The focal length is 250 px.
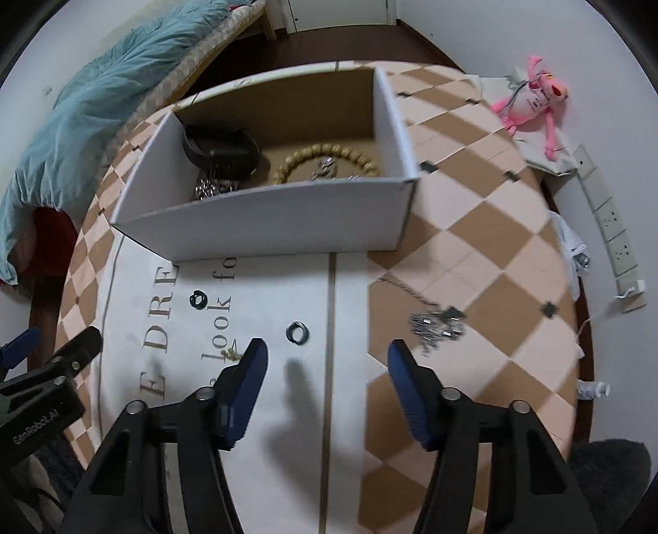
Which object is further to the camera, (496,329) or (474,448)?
(496,329)

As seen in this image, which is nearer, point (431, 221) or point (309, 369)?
point (309, 369)

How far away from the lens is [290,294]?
0.16 metres

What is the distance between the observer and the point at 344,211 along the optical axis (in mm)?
119

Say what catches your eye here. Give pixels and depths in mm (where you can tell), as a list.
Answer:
- power strip (613, 230)
- white cardboard box (263, 218): 124 mm
- silver necklace (438, 327)
- black band (222, 150)
- checkered cloth (473, 230): 157 mm
- wooden bead bracelet (326, 148)

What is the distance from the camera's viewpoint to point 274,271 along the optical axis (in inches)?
6.60

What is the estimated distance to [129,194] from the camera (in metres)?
0.13

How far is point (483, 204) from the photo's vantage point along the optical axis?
163 millimetres

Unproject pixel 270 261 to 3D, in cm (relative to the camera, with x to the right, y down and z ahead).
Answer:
(-3.8, -1.2, 17.0)

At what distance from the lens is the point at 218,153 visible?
16.1 cm

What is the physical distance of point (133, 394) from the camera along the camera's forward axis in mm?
150

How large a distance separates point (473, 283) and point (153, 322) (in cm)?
23.9

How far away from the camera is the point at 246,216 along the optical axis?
0.399 feet

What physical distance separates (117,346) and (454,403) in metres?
0.25

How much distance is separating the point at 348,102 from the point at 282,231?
0.12 meters

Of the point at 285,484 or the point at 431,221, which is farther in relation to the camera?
the point at 431,221

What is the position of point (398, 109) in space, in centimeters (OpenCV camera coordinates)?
(3.8, -9.1, 11.0)

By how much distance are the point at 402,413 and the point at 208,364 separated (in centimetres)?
12.9
